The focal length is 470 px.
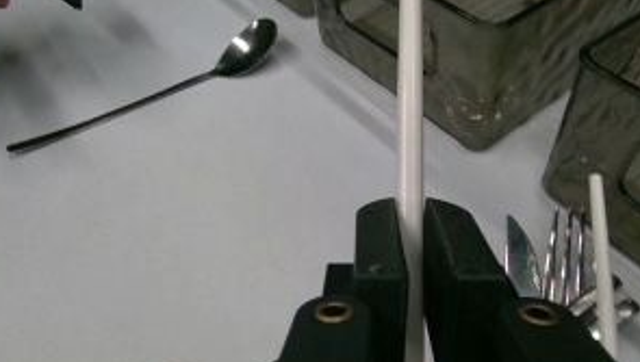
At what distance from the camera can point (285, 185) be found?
0.253 meters

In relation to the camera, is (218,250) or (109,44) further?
(109,44)

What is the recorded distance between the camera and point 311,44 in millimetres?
331

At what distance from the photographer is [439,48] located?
0.725ft

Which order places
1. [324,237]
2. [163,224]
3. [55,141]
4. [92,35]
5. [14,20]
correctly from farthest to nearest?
[14,20] → [92,35] → [55,141] → [163,224] → [324,237]

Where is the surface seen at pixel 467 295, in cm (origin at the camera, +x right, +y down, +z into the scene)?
(2.2, 1.7, 6.8)

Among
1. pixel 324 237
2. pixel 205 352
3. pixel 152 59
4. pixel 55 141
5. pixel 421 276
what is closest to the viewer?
pixel 421 276

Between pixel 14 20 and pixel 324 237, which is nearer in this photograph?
pixel 324 237

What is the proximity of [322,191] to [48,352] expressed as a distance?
0.144m

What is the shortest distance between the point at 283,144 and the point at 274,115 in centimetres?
2.5

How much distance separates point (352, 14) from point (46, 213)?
0.671 feet

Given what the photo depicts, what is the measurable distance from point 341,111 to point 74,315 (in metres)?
0.173

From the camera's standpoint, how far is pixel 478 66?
20.6 centimetres

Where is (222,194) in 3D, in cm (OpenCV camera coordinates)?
(-5.2, 0.7, 25.8)

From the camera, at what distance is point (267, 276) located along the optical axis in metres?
0.220

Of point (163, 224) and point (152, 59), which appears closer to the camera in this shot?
point (163, 224)

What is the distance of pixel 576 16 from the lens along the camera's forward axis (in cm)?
21.3

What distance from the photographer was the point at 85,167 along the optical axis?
292 mm

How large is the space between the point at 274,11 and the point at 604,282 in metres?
0.302

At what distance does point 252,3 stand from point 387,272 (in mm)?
350

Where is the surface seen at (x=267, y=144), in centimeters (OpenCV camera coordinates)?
(-2.9, -2.1, 27.6)

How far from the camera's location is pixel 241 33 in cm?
32.2

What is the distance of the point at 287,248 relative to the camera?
0.747ft
